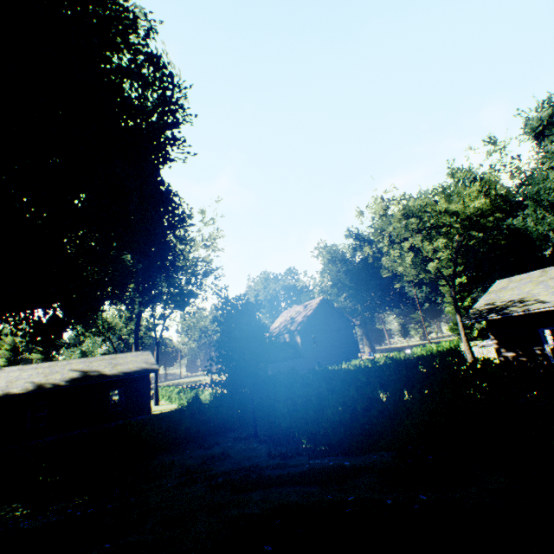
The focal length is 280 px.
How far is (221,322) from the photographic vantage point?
1684 centimetres

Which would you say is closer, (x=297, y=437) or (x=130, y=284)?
(x=297, y=437)

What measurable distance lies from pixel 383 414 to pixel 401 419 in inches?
25.2

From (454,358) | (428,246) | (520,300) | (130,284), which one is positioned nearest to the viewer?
(520,300)

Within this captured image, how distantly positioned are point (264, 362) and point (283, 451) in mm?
4480

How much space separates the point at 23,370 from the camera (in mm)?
23219

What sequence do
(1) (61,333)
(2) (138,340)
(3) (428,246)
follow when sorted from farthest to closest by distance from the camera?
(3) (428,246)
(2) (138,340)
(1) (61,333)

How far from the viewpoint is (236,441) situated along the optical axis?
50.3 feet

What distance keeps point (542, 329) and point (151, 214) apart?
23274 millimetres

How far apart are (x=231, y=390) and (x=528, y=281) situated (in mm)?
18122

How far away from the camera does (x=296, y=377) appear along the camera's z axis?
1388cm

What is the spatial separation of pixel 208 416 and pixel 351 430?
10605 millimetres

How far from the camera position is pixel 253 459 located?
1223 centimetres

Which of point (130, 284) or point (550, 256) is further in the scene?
point (550, 256)

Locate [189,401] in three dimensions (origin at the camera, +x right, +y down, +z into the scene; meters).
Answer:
(-9.57, 13.53, 30.17)

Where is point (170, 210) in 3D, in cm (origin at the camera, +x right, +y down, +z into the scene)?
(-889, -551, 2305)

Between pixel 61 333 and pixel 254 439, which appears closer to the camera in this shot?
pixel 254 439

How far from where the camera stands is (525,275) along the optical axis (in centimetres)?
1723

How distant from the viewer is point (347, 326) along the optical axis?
139 ft

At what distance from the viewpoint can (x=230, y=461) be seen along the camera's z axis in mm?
12336

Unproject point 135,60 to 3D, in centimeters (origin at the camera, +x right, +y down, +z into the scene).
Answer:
(-671, -1029, 1314)

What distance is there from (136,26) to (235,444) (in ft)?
72.0

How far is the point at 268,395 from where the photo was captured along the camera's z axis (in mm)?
16719
